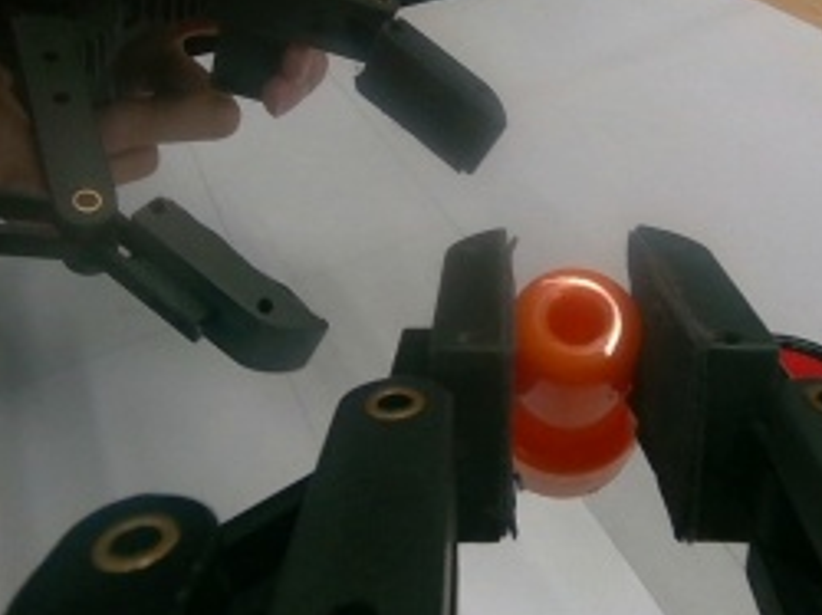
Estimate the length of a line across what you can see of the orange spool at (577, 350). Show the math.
True size ≈ 3.1 cm
Endpoints: (573, 495), (580, 272)
Size in the image = √((580 - 573)² + (495 - 272)²) = 223 px
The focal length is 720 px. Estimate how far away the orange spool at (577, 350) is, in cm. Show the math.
Distance from the camera = focal length × true size / size in the image = 720 × 3.1 / 223 = 10.0 cm
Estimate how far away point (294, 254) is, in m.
0.317
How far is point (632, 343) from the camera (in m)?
0.092
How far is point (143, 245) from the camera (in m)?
0.129
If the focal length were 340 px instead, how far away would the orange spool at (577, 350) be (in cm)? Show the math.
Distance from the camera = focal length × true size / size in the image = 340 × 3.1 / 223 = 4.7 cm
